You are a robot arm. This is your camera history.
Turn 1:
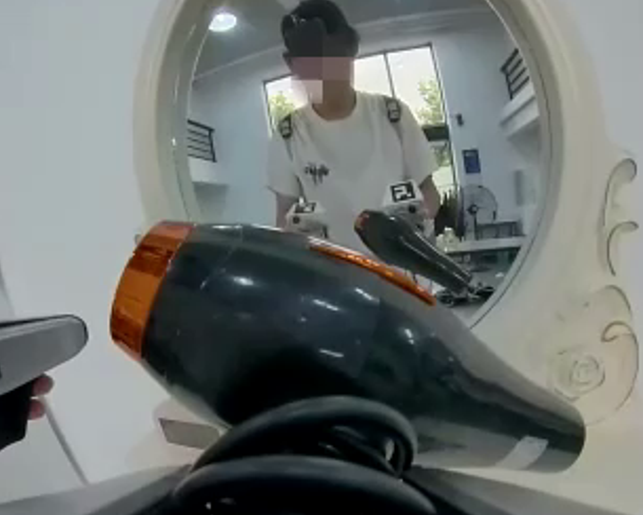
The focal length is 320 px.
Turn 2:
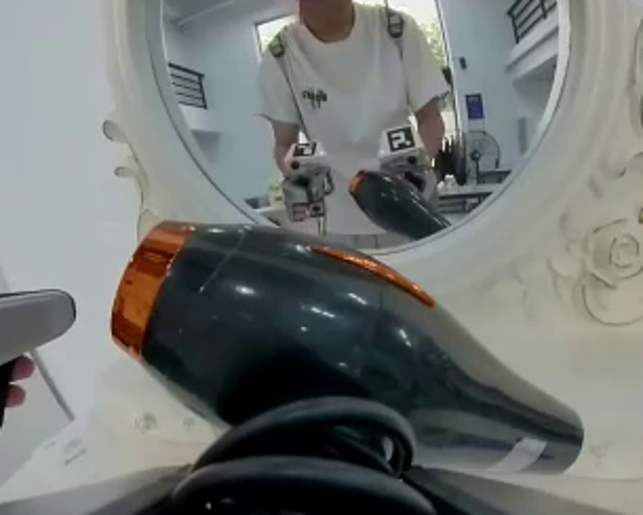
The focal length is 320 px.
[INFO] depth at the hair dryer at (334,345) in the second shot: 9.0cm
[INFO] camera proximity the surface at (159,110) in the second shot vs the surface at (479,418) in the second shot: the surface at (479,418) in the second shot
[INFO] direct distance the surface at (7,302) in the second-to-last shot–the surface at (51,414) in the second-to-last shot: 46.0cm
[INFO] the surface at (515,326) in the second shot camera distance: 31.5cm
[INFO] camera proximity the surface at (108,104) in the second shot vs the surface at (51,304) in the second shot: the surface at (51,304) in the second shot
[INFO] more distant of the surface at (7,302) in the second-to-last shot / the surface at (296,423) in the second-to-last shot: the surface at (7,302) in the second-to-last shot
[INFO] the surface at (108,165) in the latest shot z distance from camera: 38.3cm
